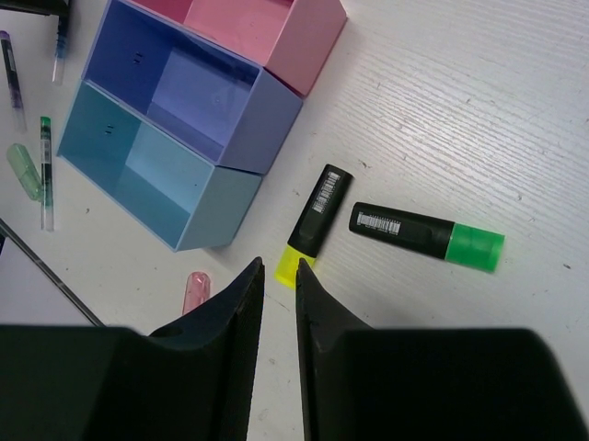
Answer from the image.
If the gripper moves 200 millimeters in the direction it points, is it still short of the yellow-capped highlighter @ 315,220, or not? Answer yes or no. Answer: No
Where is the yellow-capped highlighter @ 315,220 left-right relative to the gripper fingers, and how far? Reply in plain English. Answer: Just about 22 millimeters to the right.
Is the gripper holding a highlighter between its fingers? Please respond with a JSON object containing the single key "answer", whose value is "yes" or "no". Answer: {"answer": "no"}
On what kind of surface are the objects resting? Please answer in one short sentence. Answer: The objects are resting on a pale, light-grey surface with a faint wood-like grain.
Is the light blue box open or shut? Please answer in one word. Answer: Open
